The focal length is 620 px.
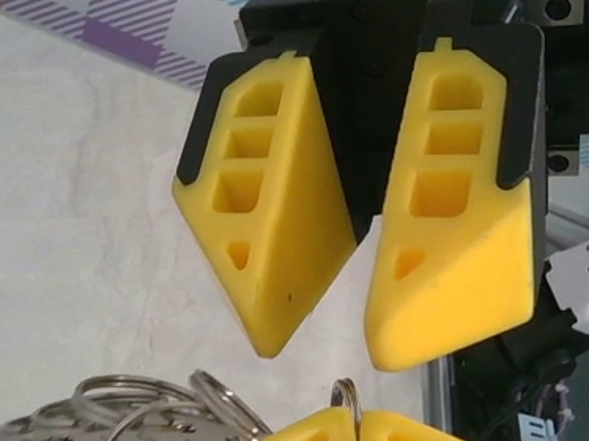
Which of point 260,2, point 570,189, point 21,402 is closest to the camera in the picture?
point 260,2

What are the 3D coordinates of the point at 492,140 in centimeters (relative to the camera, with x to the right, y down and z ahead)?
(3.6, -1.4, 10.9)

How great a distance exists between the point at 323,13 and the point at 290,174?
0.158ft

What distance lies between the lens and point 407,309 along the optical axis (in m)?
0.101

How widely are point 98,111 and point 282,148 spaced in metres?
0.534

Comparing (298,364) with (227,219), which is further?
(298,364)

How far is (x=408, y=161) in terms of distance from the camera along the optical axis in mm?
113

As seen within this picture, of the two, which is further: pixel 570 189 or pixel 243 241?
pixel 570 189

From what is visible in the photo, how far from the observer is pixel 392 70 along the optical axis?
0.510ft

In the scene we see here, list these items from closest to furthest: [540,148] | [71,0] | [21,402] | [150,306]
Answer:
1. [540,148]
2. [21,402]
3. [150,306]
4. [71,0]

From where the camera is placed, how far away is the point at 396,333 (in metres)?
0.102

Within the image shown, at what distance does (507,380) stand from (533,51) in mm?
484

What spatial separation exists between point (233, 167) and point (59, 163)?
47.8cm

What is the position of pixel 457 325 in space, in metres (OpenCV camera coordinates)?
(0.029, 0.019, 0.109)

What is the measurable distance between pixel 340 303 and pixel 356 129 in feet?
1.417

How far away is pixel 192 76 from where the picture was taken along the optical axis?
0.763 m

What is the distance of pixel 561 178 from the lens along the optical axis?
81.1 cm

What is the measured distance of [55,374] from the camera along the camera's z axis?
0.451 m

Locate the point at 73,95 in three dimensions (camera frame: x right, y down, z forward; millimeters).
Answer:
(-213, -122, 618)

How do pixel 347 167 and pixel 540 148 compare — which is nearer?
pixel 540 148

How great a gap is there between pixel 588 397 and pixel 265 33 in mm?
626

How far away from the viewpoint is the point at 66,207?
1.767ft

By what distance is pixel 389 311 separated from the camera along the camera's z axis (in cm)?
10.0
